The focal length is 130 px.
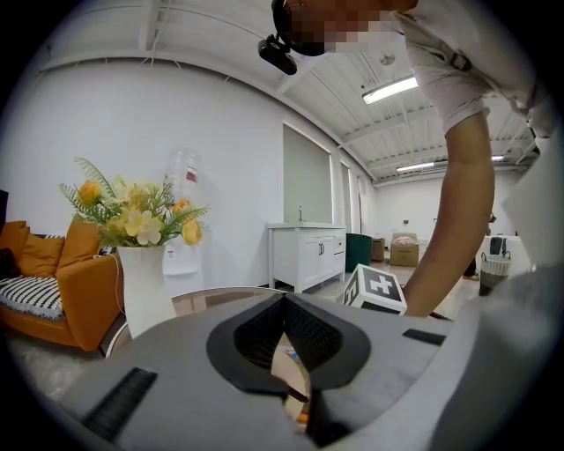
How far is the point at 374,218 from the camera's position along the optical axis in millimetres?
4474

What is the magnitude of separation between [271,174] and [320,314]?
5.623ft

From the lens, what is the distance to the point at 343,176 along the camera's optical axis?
3220 millimetres

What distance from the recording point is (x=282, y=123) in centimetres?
177.3

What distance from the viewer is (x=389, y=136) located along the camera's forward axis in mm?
2315

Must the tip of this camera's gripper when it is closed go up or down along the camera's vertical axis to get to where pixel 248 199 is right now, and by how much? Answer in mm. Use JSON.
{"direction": "up", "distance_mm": 341}

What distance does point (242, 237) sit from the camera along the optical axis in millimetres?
1355

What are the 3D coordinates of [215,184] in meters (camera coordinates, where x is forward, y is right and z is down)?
(1.185, -0.651, -0.401)

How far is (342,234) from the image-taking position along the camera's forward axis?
67.53 inches

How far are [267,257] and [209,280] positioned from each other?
2.231 ft

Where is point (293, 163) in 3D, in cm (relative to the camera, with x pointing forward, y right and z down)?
(200.9, 18.3, -99.9)

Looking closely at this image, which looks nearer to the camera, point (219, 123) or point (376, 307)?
point (376, 307)

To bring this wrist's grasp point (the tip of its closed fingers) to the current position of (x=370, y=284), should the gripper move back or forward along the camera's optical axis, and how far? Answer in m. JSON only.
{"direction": "forward", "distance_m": 0.031}

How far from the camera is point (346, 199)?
129.17 inches

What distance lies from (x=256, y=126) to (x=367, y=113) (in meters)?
2.204

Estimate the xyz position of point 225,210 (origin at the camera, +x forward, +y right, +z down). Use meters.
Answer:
(1.243, -0.562, -0.145)

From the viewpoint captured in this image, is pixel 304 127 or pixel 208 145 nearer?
pixel 208 145

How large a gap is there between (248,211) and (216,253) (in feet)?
1.757

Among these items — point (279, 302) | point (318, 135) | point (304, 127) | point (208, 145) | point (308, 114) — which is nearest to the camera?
point (279, 302)

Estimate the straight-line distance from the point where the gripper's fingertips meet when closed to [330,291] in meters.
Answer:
1.665

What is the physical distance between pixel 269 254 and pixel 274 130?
169.9 cm

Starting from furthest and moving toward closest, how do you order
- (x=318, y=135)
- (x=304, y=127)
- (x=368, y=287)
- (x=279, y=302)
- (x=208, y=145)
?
(x=318, y=135) > (x=304, y=127) > (x=208, y=145) > (x=368, y=287) > (x=279, y=302)

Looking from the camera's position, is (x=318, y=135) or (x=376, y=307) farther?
(x=318, y=135)

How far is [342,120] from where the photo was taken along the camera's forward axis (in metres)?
2.156

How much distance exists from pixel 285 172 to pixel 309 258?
1282 mm

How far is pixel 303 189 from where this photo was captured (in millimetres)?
2130

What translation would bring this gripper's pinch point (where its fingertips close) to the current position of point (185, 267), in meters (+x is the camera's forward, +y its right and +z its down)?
(0.647, -0.657, 0.226)
